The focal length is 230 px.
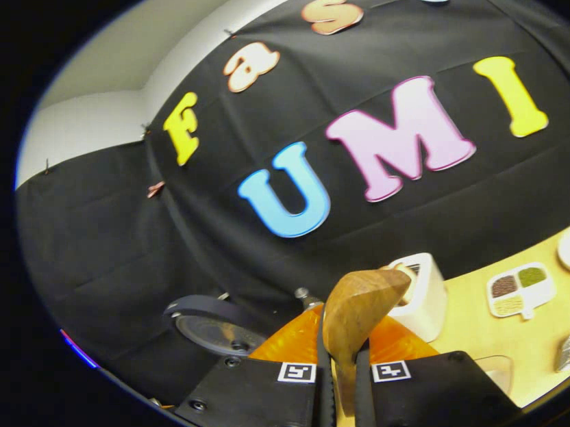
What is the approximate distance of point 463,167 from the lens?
0.441 meters

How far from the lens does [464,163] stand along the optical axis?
43.7 cm

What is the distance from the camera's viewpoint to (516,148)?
0.330m

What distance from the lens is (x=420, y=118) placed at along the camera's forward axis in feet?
1.491

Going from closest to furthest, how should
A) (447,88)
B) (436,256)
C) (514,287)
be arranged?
(514,287) < (447,88) < (436,256)

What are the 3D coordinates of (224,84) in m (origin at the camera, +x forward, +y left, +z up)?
(0.777, 0.306, 0.617)

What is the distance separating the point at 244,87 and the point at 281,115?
0.771 ft

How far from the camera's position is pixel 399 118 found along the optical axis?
48.1 cm

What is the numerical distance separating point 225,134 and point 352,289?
92.9 centimetres

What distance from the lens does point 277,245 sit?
3.162ft

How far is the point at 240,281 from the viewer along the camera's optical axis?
1.164 metres

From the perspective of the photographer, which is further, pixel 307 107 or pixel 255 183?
pixel 255 183

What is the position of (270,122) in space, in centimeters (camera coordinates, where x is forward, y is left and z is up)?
(70.2, 6.6, 35.3)

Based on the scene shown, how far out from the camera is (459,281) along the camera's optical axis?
45.2 centimetres

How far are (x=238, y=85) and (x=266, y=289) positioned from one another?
108.3cm

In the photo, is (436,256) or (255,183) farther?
(255,183)

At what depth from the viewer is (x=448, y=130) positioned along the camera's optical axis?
428mm

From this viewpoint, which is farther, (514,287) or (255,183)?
(255,183)

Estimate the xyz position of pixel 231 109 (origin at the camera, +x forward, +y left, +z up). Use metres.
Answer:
(0.771, 0.236, 0.456)

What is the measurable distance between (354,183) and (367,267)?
1.059 feet

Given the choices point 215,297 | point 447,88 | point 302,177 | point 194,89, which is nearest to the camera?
point 447,88

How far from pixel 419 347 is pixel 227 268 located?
120.5 cm

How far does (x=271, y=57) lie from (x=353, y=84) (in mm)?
337
